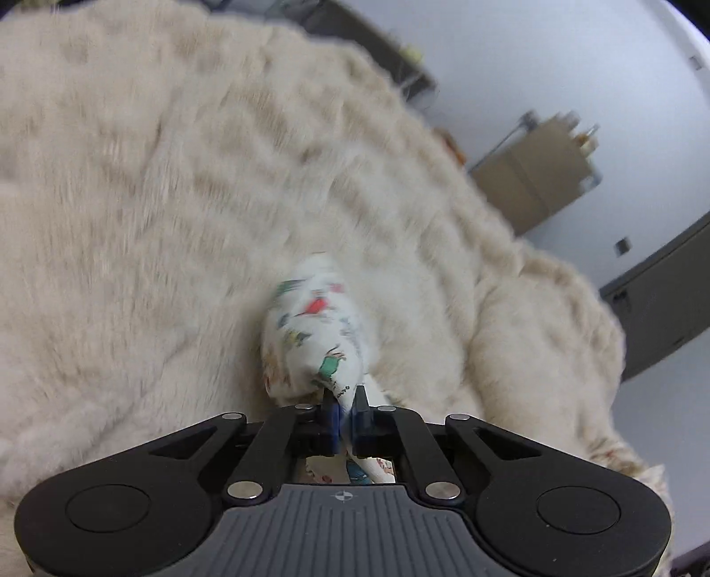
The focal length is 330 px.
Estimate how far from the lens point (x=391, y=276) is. 33.0 cm
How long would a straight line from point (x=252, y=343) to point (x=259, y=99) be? 27.0 cm
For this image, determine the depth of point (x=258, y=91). 29.8 cm
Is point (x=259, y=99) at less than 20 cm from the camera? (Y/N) N
